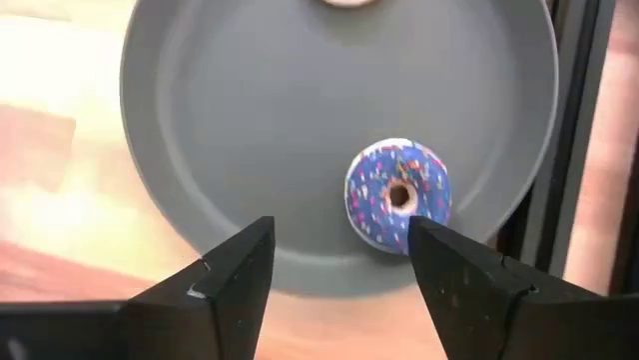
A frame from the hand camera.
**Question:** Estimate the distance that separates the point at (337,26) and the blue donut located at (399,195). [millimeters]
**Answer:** 90 mm

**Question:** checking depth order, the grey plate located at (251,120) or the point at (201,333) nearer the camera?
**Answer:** the point at (201,333)

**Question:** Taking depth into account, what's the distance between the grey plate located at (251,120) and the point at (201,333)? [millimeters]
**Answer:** 126 mm

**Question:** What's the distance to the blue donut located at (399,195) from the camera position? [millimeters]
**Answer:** 149 mm

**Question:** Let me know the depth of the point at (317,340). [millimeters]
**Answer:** 165 mm

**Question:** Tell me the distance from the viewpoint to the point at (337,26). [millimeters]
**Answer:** 164 mm

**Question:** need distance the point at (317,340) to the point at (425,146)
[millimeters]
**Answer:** 112 mm

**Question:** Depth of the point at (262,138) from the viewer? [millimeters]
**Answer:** 165 mm

